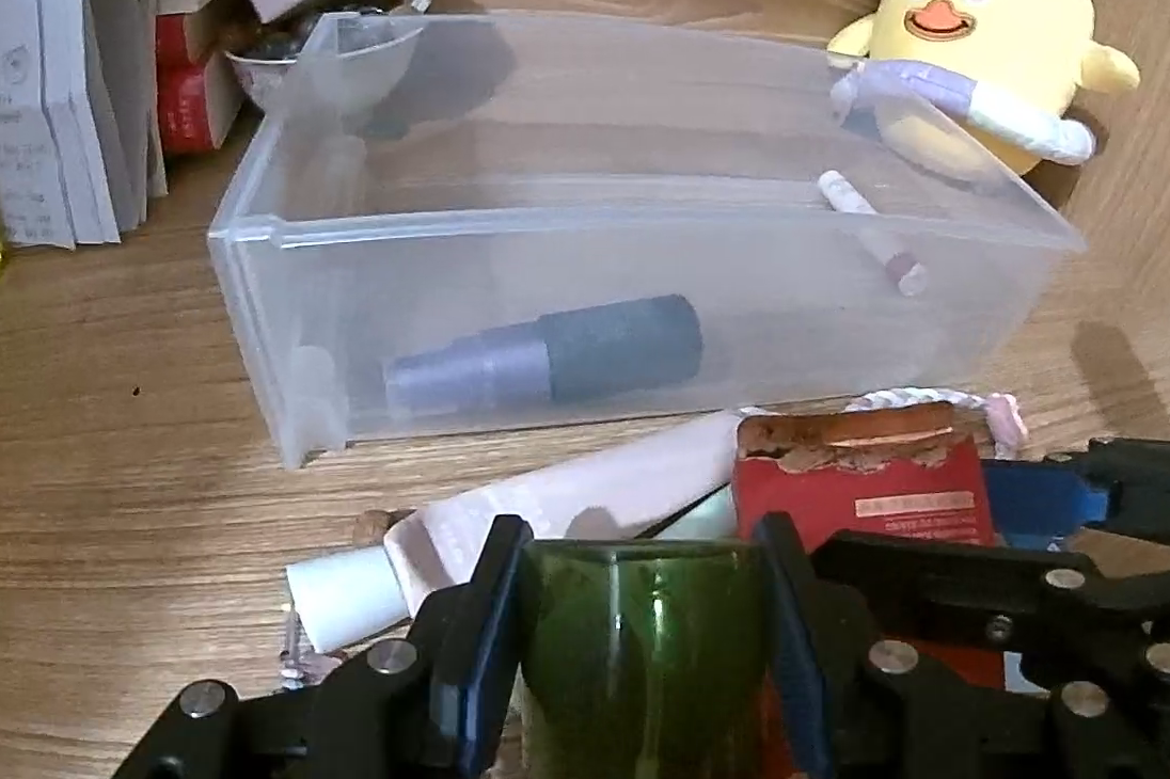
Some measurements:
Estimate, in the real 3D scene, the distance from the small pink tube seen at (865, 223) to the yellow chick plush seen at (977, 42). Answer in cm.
24.3 cm
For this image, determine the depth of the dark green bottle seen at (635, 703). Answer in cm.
8.4 cm
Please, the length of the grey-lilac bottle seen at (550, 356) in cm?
8.5 cm
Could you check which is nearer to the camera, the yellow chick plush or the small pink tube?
The small pink tube
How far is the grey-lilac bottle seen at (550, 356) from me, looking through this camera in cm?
16.6 cm
